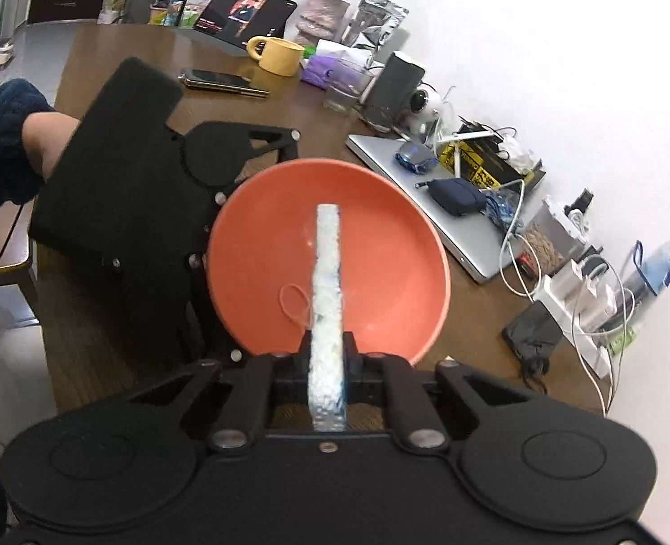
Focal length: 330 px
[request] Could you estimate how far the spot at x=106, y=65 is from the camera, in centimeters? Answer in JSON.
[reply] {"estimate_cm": 41.9}
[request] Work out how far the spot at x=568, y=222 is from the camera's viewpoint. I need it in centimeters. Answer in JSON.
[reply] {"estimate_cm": 50.0}
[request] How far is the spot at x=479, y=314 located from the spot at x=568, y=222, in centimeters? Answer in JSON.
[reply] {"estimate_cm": 31.3}
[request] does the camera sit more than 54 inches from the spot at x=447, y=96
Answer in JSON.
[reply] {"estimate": false}
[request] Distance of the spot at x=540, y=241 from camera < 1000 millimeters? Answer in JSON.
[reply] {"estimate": true}
